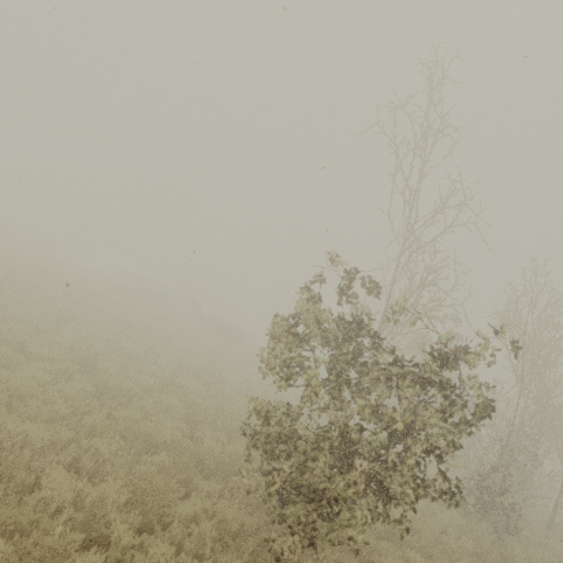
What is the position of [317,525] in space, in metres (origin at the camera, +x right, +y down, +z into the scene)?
(0.54, 3.48, 6.10)

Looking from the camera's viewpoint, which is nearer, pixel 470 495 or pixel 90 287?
pixel 470 495

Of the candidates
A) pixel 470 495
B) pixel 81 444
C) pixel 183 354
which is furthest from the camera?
pixel 183 354

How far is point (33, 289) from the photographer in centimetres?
1964

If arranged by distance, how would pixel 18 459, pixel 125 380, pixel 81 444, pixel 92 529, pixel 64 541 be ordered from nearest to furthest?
1. pixel 64 541
2. pixel 92 529
3. pixel 18 459
4. pixel 81 444
5. pixel 125 380

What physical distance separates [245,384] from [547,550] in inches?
501

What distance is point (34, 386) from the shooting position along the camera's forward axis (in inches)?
357

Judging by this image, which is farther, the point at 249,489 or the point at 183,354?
the point at 183,354

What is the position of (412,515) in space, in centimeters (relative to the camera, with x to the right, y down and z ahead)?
(345, 617, 1094)

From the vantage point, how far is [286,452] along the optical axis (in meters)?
7.03

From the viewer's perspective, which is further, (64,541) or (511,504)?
(511,504)

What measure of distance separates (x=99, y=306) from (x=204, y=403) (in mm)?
11555

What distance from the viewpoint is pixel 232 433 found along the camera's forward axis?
1173 centimetres

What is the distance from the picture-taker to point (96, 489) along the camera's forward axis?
20.2ft

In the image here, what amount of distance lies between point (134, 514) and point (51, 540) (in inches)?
69.6

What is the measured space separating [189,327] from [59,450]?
24768mm

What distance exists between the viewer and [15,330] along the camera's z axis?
1223 cm
